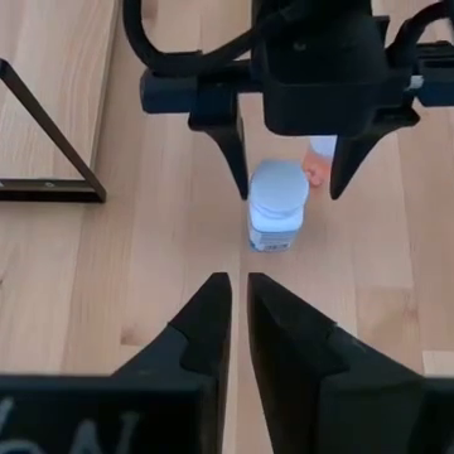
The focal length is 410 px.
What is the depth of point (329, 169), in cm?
34.4
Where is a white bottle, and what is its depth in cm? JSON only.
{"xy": [279, 187], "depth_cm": 27.5}
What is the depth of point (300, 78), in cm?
16.3
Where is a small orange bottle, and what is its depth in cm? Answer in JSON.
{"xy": [318, 158], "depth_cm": 32.5}
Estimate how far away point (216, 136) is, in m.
0.246
